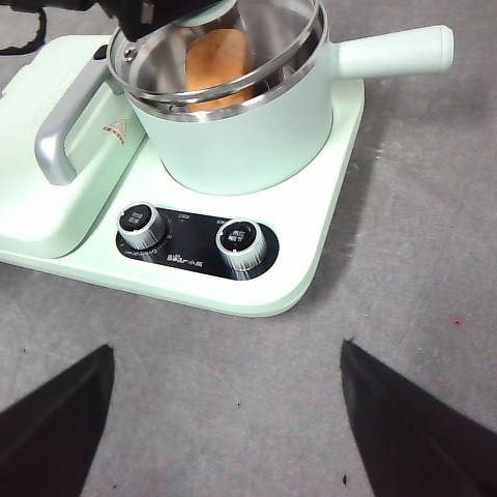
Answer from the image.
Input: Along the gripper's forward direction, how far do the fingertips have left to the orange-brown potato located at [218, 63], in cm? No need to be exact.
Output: About 27 centimetres.
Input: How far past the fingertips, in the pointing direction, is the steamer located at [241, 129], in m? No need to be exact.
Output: About 0.22 metres.
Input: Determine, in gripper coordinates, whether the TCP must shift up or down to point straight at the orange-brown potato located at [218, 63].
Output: Up.
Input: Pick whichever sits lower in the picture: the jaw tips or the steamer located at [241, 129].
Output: In the picture, the jaw tips appear lower than the steamer located at [241, 129].
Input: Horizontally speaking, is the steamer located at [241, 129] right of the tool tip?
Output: Yep.
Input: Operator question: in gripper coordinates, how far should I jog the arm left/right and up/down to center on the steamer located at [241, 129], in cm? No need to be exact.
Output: 1 centimetre right, 3 centimetres up.
